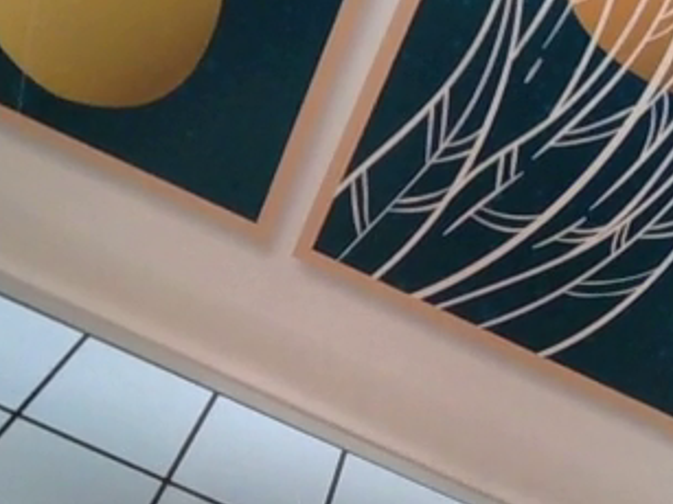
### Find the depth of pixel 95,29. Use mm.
571 mm

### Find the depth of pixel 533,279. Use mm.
577 mm

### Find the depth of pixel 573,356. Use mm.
593 mm

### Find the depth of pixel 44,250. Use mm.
646 mm

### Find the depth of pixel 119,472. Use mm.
517 mm

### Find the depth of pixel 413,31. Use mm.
531 mm

